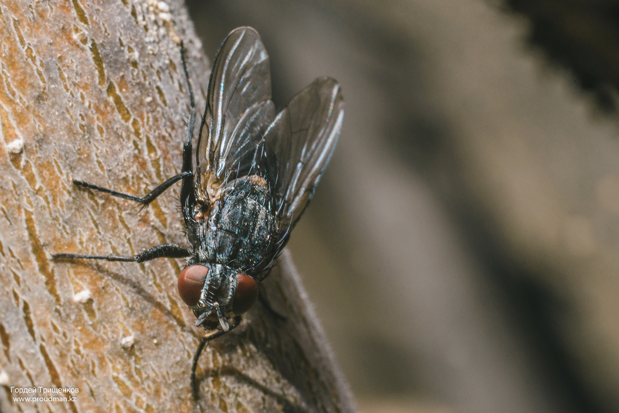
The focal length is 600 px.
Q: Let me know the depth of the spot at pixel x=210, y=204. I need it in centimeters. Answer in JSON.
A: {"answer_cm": 1.8}
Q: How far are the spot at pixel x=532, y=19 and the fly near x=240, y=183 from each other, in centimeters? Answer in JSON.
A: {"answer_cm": 1.2}
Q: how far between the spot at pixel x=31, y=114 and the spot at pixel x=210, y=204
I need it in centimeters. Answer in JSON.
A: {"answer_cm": 0.5}
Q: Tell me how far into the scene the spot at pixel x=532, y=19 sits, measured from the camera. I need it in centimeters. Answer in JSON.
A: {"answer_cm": 2.2}
